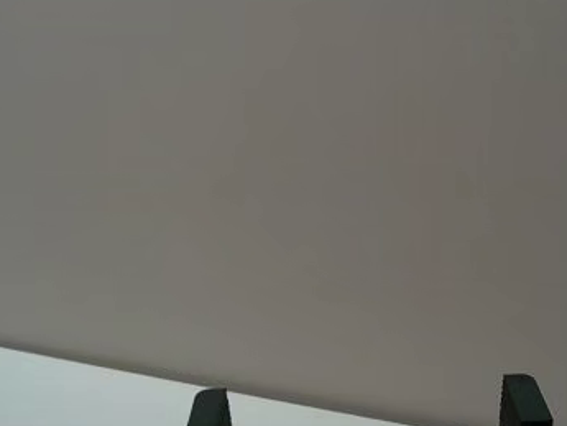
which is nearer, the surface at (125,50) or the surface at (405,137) Should be the surface at (405,137).
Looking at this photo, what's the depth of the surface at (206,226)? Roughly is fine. It's 446 mm away.
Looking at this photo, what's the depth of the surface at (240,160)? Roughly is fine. I'd say 417 mm.
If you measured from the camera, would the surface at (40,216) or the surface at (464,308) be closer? The surface at (464,308) sits closer.
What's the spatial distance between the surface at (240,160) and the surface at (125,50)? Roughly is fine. That's roughly 101 mm.
